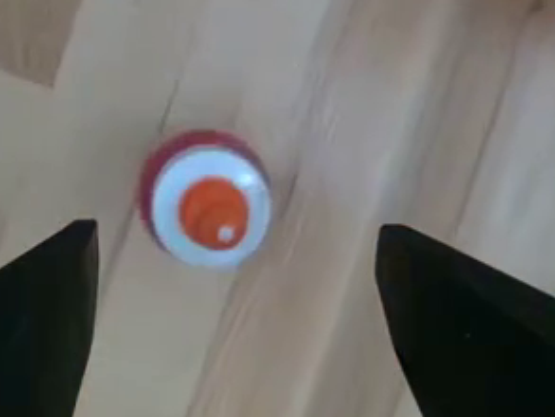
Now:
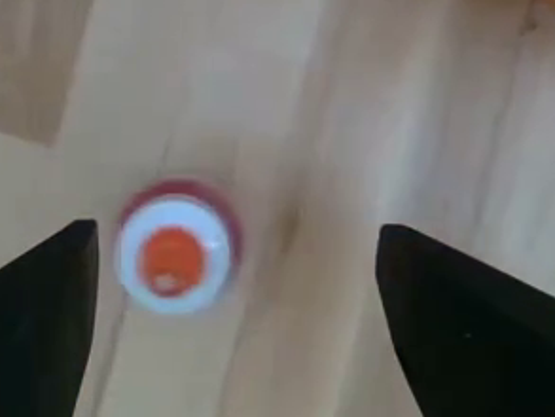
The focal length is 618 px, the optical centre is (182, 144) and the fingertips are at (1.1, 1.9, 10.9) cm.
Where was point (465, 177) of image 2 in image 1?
[460, 153]
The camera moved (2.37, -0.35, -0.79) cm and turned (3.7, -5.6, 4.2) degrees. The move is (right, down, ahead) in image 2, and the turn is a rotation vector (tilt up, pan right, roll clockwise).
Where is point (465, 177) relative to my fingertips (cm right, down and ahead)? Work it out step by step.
In image 1: (460, 153)
Lens distortion: small
With the camera's turn undone = (460, 153) rotated by (-3.7, 5.6, -4.2) degrees = (538, 171)
Disparity in x = 538 − 465 = 73 px
Pixels from centre = 538 − 182 = 356 px
Depth = (focal length × move right − pixels from centre × move ahead) / disparity = (618 × 2.37 − 356 × (-0.79)) / 73 = (1464.66 − (-281.24)) / 73 = 1745.9 / 73 = 23.9 cm
Right of the camera = (x − centre x) × depth / focal length = (465 − 182) × 23.9 / 618 = 10.9 cm
Down from the camera = (y − centre y) × depth / focal length = (177 − 144) × 23.9 / 618 = 1.3 cm
From the fingertips = (right, down, depth) − fingertips = (10.9, 1.3, 23.9) − (1.1, 1.9, 10.9) = (9.8, -0.6, 13.0) cm
Between the fingers? no
